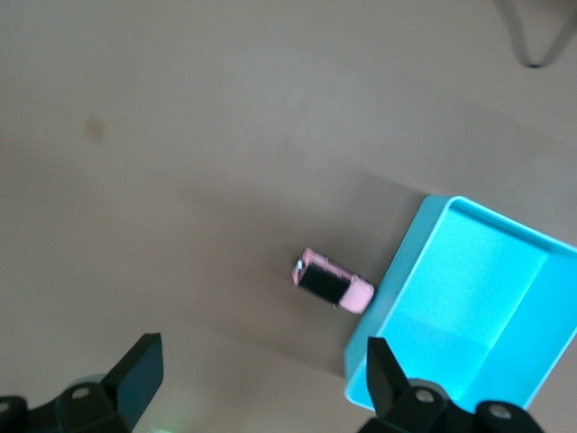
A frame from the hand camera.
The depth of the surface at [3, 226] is 21.5 inches.
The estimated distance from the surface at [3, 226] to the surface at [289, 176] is 18.1 inches.
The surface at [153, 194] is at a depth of 20.9 inches.
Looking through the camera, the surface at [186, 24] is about 19.1 inches away.
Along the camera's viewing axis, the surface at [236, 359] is 22.9 inches out.
